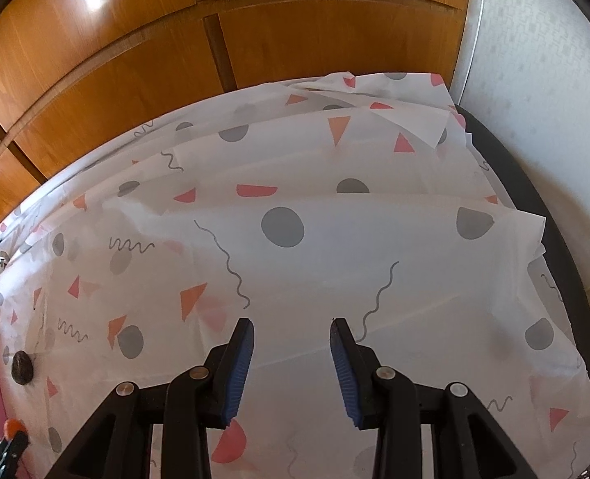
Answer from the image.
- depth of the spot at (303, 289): 0.177 m.
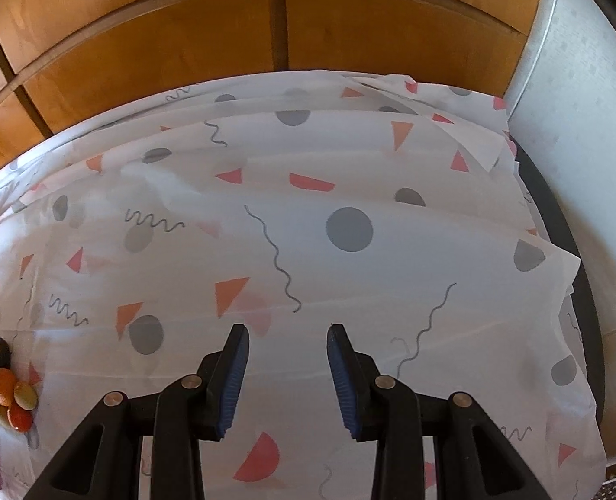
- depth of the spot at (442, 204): 0.221 m.
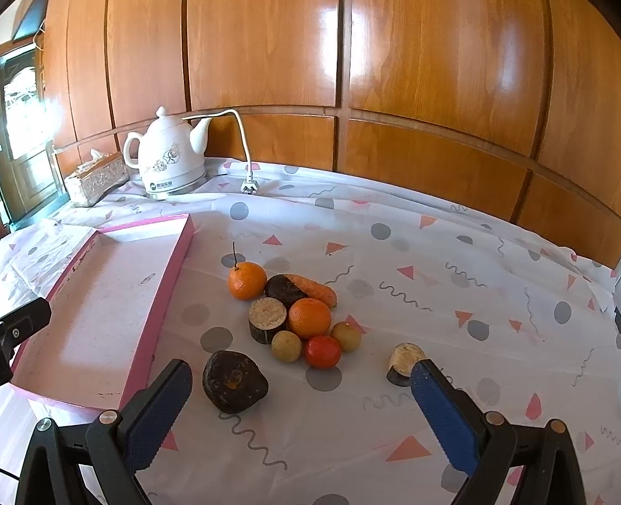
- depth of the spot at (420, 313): 0.271 m.
